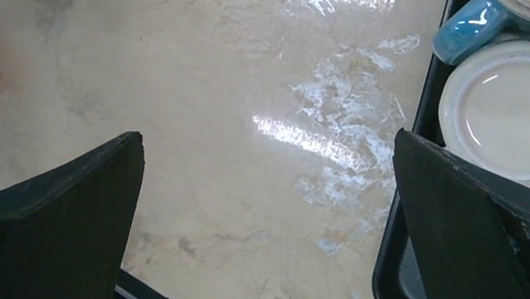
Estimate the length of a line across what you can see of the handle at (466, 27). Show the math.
Real size ≈ 2.3 cm
Endpoints: (454, 15), (482, 45)
Apparent size = √((482 - 454)² + (45 - 15)²) = 41 px
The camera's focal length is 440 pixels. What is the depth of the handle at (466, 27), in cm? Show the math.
Distance from the camera = focal length × real size / apparent size = 440 × 2.3 / 41 = 24.7 cm
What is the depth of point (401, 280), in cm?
35.1
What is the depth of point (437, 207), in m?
0.109
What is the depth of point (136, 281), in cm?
50.0
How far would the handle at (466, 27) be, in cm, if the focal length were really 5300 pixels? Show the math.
Distance from the camera = focal length × real size / apparent size = 5300 × 2.3 / 41 = 297.3 cm
